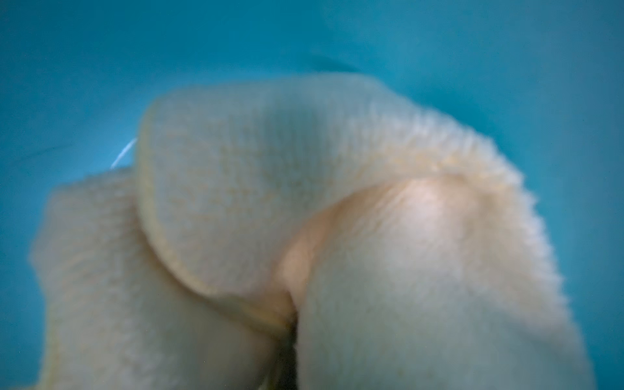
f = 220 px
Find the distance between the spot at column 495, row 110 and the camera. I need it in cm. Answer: 5.6
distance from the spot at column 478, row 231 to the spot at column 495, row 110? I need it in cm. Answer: 2.9
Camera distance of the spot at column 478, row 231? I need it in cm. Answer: 5.7
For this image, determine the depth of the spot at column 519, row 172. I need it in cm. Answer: 5.6
